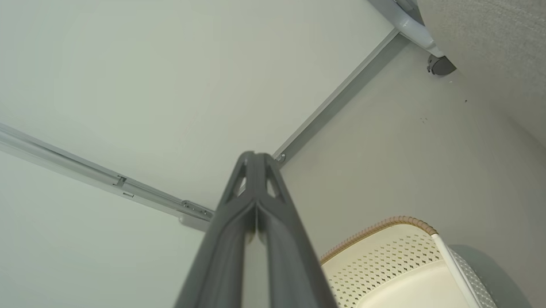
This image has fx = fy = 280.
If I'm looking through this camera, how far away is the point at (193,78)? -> about 81.3 cm
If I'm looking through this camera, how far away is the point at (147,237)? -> about 89.4 cm
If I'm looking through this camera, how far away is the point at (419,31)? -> about 70.3 cm
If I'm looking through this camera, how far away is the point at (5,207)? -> about 67.8 cm
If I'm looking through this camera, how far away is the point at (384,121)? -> about 77.9 cm
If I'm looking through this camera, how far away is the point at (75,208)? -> about 79.4 cm
